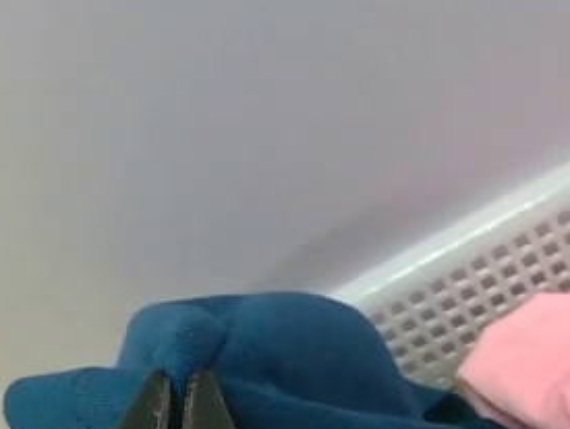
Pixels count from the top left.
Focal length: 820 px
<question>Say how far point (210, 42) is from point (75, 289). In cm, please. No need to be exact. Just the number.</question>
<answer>11</answer>
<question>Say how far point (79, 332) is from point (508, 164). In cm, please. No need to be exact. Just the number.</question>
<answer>19</answer>
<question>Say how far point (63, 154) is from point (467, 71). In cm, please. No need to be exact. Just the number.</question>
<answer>14</answer>
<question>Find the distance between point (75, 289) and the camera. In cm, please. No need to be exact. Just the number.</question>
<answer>29</answer>
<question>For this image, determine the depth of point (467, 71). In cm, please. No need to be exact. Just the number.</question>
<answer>29</answer>
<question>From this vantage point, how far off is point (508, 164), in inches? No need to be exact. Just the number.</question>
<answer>13</answer>
